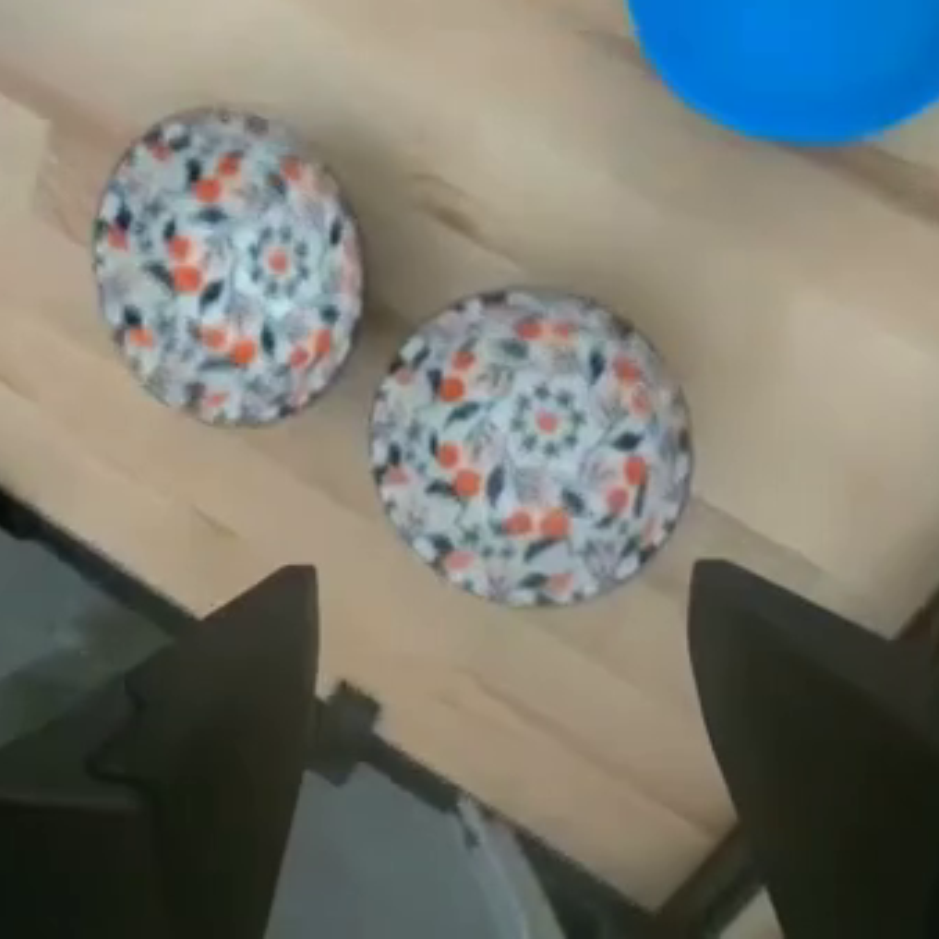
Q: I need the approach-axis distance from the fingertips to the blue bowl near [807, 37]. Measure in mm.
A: 239 mm.
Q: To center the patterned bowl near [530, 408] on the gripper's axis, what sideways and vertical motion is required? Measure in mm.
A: Right by 25 mm / down by 41 mm.
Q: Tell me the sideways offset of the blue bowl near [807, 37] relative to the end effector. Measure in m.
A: Right by 0.12 m.
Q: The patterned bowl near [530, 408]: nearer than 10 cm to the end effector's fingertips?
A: Nope.
